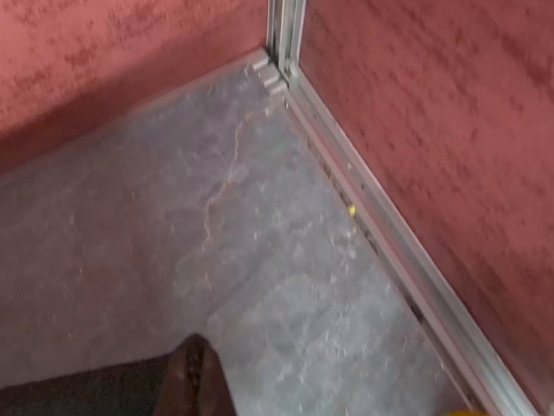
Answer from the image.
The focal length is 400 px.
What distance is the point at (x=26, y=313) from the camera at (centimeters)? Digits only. 42
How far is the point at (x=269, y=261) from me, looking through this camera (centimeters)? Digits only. 46
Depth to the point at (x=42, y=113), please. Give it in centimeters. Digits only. 42
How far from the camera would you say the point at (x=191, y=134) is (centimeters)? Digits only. 50
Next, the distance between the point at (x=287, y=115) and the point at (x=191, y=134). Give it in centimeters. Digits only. 12
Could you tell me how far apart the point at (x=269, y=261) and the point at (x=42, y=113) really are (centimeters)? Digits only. 31
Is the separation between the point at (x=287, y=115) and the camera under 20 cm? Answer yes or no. No.
